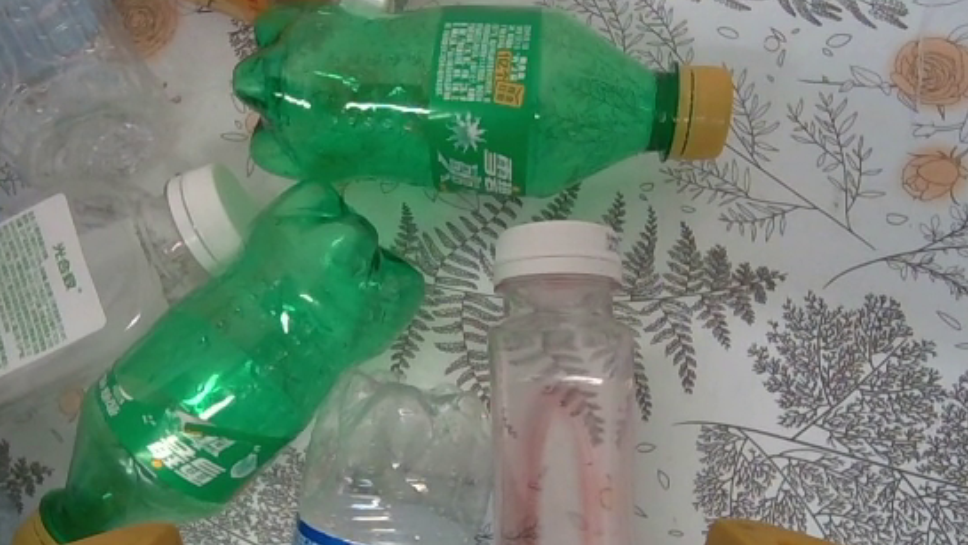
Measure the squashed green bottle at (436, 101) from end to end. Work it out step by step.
Real size ≈ 15.5 cm
Endpoints: (245, 101), (730, 101)
Apparent size = 730 − 245 = 485 px
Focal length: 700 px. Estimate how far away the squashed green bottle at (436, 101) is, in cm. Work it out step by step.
Distance = focal length × real size / apparent size = 700 × 15.5 / 485 = 22.4 cm
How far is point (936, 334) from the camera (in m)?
0.24
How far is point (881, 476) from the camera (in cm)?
23.4
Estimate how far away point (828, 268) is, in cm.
24.7
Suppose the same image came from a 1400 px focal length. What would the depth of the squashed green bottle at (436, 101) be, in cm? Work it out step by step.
Distance = focal length × real size / apparent size = 1400 × 15.5 / 485 = 44.7 cm
